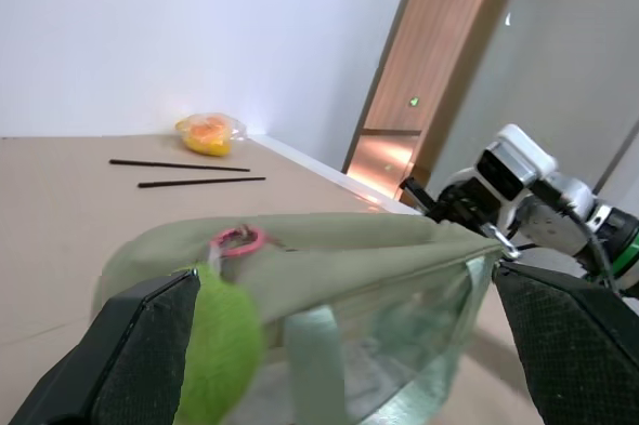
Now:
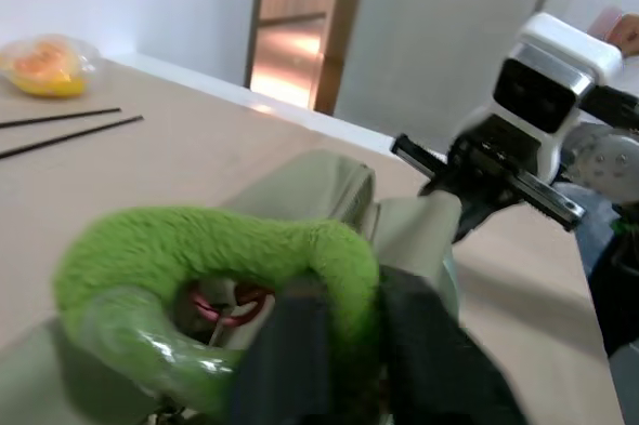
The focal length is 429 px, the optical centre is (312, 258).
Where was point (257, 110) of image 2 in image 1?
[348, 190]
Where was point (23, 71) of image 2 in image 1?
[195, 134]
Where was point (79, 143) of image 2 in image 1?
[220, 186]
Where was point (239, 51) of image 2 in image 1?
[342, 148]
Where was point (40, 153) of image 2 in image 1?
[195, 186]
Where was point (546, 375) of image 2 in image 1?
hidden
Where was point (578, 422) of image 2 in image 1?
out of view
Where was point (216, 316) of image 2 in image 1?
moved
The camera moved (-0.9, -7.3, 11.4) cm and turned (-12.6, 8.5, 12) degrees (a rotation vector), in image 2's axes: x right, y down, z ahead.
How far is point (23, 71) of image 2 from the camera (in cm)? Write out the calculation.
Match in image 1: (195, 134)
Lens distortion: too large to triangulate
Estimated depth ≈ 46.6 cm
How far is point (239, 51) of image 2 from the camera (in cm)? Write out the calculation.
Match in image 1: (342, 148)
Lens distortion: small
With the camera's turn undone = (342, 148) rotated by (12.6, -8.5, -12) degrees = (242, 42)
Parallax in y = 42 - 51 = -9 px, too small to triangulate
Estimated depth ≈ 102.9 cm
